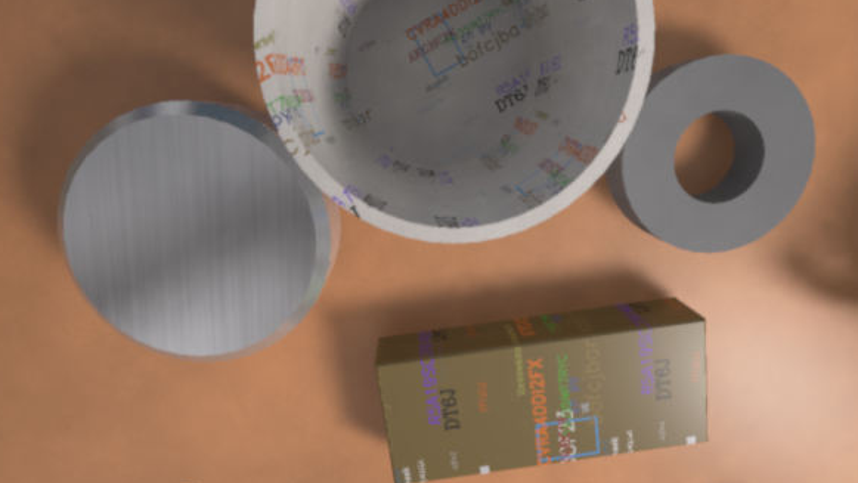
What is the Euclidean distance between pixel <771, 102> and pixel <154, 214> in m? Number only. 0.204
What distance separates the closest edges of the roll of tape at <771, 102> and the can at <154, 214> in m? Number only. 0.100
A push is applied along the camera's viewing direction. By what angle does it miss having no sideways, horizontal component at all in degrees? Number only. 13
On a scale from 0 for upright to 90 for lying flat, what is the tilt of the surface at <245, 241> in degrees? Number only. 90
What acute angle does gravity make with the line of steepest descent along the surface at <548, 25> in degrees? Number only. 5
